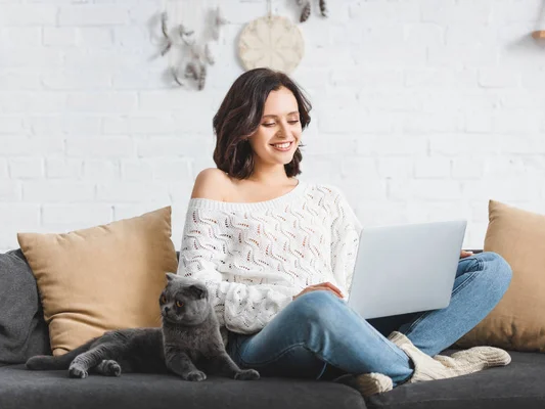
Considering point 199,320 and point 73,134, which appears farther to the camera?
point 73,134

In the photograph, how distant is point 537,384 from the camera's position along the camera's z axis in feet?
7.25

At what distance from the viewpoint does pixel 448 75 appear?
11.5 feet

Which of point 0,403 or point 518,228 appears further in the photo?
point 518,228

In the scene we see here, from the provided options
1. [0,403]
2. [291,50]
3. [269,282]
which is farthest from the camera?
[291,50]

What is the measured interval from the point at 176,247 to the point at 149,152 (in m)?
0.38

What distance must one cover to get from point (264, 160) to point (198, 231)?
0.34 metres

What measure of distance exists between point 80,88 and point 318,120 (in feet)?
3.04

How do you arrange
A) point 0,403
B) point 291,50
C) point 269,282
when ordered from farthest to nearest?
point 291,50
point 269,282
point 0,403

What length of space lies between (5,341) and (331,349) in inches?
37.8

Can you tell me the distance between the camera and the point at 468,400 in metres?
2.16

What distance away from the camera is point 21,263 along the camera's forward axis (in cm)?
265

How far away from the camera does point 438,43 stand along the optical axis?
3.49 metres

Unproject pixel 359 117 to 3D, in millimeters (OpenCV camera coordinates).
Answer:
(336, -338, 3499)

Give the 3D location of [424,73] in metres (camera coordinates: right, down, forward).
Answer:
(0.59, -0.51, 3.50)

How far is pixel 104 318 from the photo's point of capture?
2.62 metres

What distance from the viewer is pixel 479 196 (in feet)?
11.5

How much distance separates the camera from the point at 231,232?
252cm

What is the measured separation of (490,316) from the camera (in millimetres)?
2674

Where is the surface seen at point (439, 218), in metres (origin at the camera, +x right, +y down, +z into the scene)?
(0.65, 0.05, 3.51)

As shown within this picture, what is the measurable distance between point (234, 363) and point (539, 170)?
1783 mm

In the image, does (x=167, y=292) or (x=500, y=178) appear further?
(x=500, y=178)

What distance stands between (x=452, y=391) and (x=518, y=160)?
156 cm
